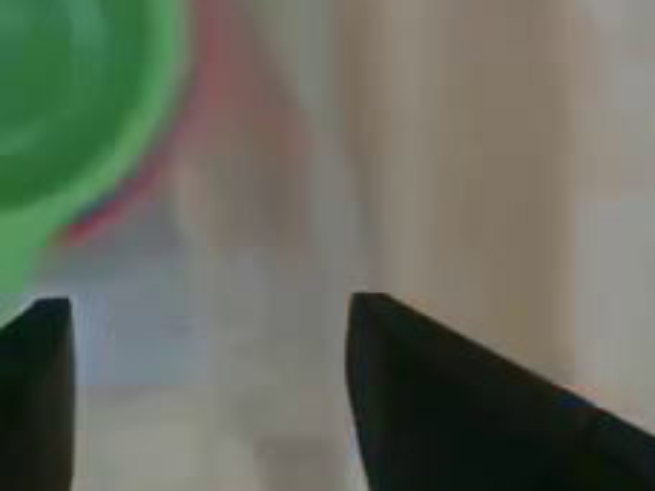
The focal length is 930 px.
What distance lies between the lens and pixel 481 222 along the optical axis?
0.255 metres

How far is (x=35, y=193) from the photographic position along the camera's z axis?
156 mm

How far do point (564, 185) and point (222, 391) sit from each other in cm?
10.3

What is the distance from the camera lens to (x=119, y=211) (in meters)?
0.231

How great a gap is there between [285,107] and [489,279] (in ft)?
0.229

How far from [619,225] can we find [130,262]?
0.418 ft

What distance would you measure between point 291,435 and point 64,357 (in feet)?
0.542

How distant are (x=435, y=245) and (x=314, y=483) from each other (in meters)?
0.070

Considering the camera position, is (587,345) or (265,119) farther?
(587,345)

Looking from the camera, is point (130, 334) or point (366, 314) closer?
point (366, 314)

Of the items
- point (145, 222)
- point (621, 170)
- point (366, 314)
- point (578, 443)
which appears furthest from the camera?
point (621, 170)

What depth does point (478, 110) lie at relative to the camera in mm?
251

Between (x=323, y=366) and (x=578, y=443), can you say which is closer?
(x=578, y=443)

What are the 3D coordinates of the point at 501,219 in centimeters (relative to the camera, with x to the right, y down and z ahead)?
(4.3, -0.7, 25.6)

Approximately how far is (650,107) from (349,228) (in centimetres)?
8.5

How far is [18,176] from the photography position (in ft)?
0.519

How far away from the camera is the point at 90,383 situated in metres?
0.235

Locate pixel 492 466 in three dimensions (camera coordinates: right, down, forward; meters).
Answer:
(0.012, 0.017, 0.078)

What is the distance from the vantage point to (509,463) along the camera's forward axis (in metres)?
0.075

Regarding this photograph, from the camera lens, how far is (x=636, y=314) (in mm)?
267

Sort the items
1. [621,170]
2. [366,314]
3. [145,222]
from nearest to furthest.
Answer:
[366,314]
[145,222]
[621,170]

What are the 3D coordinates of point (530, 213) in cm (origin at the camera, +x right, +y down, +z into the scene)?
(5.0, -0.9, 25.7)

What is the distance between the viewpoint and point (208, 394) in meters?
0.243
